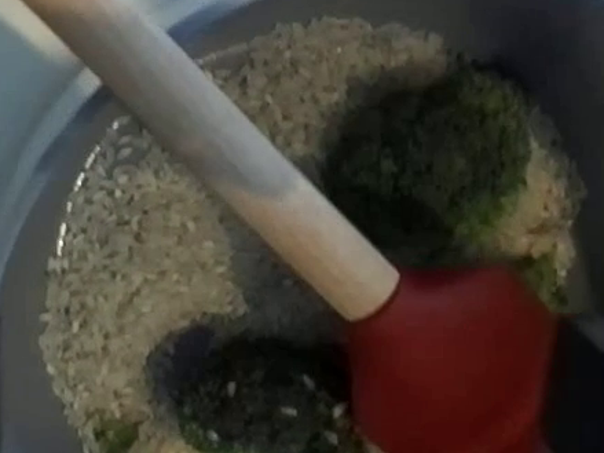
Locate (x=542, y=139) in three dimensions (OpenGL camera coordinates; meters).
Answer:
(0.072, 0.027, -0.335)

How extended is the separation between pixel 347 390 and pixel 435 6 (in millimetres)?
113

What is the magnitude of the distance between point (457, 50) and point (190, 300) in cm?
11.2

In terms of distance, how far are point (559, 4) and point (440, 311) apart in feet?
0.261

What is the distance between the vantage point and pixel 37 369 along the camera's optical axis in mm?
304

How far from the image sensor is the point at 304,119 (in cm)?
32.4

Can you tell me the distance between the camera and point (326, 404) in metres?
0.308

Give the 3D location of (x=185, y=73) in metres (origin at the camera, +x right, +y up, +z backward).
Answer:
(-0.023, 0.030, -0.200)

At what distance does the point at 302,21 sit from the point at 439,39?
42 millimetres

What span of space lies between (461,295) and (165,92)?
0.363 ft

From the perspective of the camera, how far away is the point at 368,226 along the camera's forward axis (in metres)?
0.320

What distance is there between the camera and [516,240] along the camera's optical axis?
34.6 cm

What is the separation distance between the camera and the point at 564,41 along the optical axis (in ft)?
0.921

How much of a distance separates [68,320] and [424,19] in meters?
0.140

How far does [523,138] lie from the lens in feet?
1.071

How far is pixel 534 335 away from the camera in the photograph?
0.290 m

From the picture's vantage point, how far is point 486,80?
32.2 centimetres

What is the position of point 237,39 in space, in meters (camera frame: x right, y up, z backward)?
(-0.020, 0.057, -0.313)
